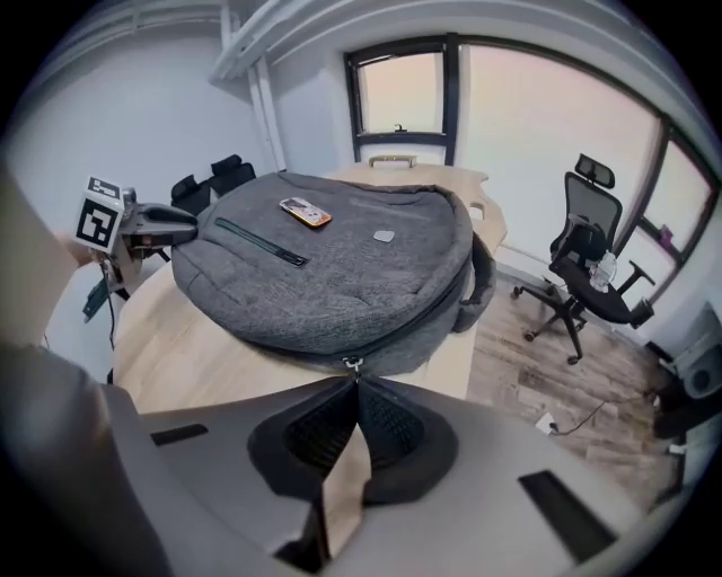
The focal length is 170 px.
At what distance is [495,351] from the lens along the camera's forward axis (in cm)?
79.5

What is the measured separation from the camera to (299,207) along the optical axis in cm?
21.7

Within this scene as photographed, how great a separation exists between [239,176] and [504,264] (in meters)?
2.581

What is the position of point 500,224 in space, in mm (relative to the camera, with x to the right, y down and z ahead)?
(269, -131, 258)

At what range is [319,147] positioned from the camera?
4.143 feet

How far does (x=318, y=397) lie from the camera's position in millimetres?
74

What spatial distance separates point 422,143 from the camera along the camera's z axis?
3.479 ft

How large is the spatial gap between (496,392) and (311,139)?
91.46 inches

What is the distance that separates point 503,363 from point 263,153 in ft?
9.174

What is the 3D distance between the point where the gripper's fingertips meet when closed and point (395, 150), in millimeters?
1746

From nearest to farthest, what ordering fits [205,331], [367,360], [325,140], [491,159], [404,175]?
[367,360], [205,331], [404,175], [491,159], [325,140]

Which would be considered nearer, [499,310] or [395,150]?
[499,310]

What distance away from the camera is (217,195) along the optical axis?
120.0 cm

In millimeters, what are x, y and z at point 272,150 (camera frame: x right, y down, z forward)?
(-869, -1437, 1301)

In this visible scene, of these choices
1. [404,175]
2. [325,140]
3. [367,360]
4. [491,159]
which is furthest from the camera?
[325,140]

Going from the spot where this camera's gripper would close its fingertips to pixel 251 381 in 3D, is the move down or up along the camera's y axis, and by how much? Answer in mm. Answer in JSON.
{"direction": "down", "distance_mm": 24}

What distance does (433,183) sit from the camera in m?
0.456

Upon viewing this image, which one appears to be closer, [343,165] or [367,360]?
[367,360]

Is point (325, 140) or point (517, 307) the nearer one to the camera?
point (517, 307)

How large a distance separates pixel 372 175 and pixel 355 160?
1213mm

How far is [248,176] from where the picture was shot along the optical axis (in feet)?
4.516

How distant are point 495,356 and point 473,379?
0.204m

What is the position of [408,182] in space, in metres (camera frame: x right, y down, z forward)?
(0.157, -0.353, 0.472)

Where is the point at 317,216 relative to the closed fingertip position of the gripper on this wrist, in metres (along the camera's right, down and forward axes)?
(-0.048, -0.154, 0.104)

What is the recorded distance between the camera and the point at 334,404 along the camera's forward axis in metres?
0.078

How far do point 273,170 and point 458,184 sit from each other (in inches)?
73.78

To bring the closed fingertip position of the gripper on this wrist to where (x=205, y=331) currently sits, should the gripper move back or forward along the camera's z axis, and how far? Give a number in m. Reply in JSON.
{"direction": "forward", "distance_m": 0.054}
